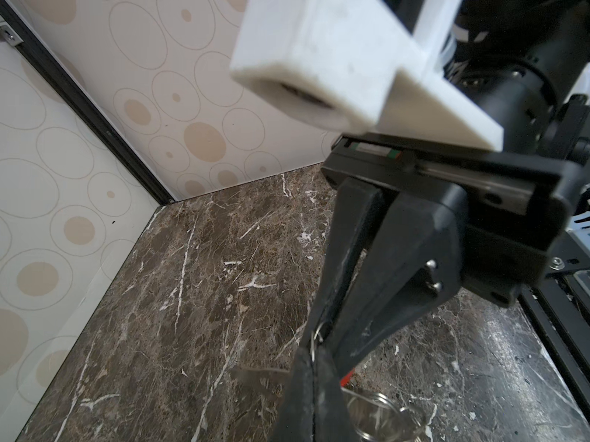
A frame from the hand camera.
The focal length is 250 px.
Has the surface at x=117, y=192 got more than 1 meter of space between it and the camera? No.
